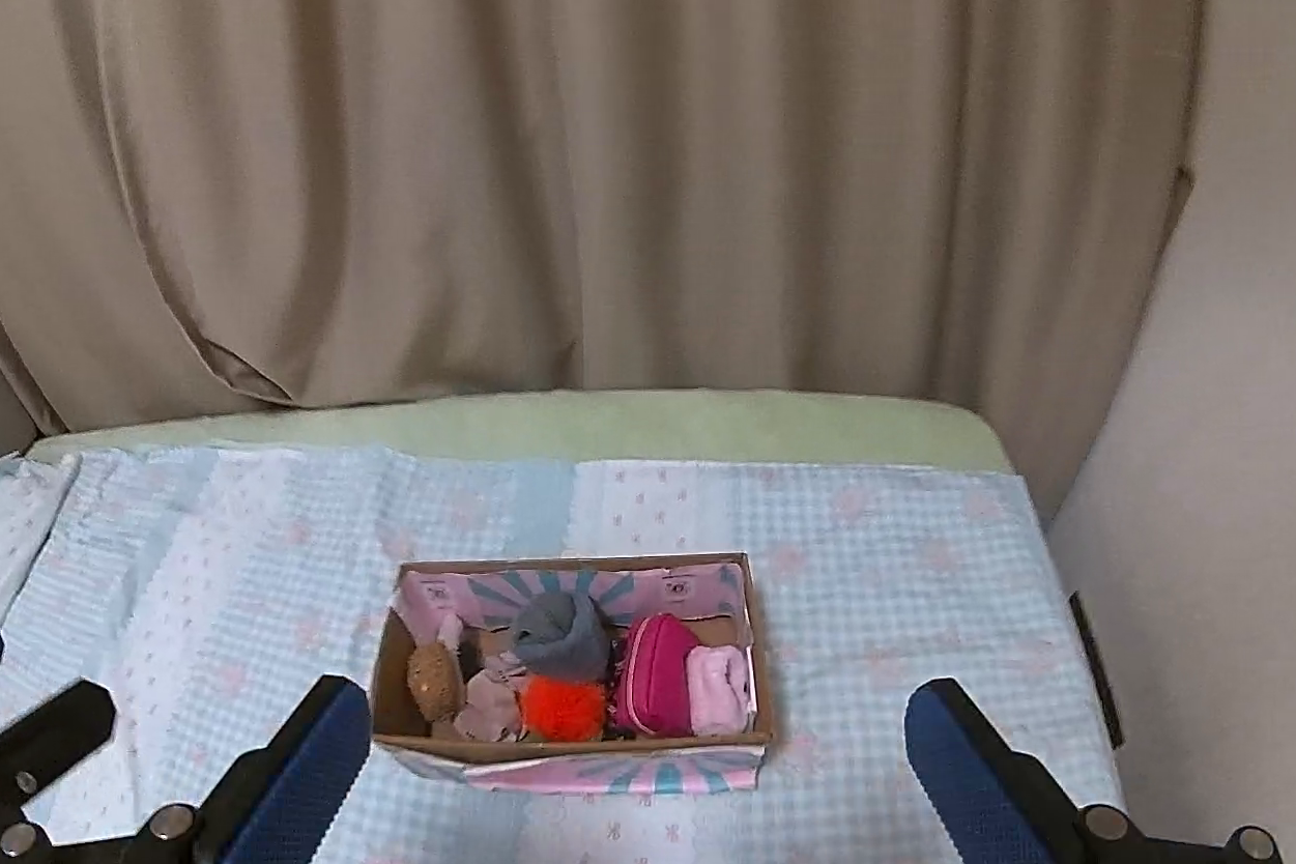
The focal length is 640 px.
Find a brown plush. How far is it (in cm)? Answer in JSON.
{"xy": [436, 679], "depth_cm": 50.3}
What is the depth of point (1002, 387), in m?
0.786
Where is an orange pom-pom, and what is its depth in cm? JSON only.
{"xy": [563, 707], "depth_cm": 49.5}
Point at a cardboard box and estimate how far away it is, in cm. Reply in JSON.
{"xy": [592, 772], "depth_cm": 45.9}
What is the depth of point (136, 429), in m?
0.904
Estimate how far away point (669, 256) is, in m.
0.729
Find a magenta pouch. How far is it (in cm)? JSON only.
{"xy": [654, 686], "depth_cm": 49.9}
